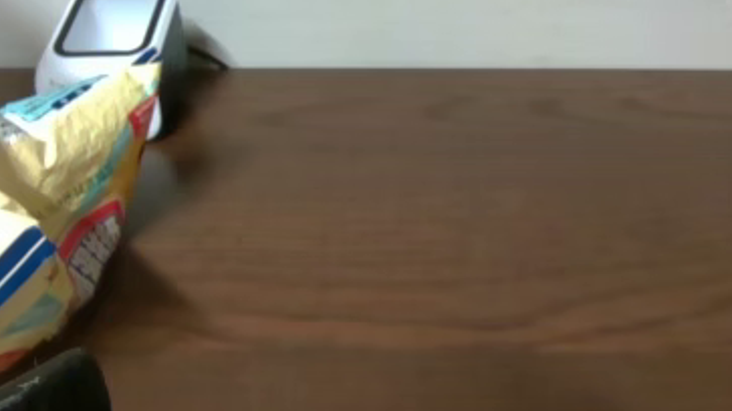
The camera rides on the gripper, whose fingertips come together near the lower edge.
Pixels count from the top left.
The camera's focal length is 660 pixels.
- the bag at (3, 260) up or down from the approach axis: down
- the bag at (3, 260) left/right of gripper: left
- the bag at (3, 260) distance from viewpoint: 0.271 metres
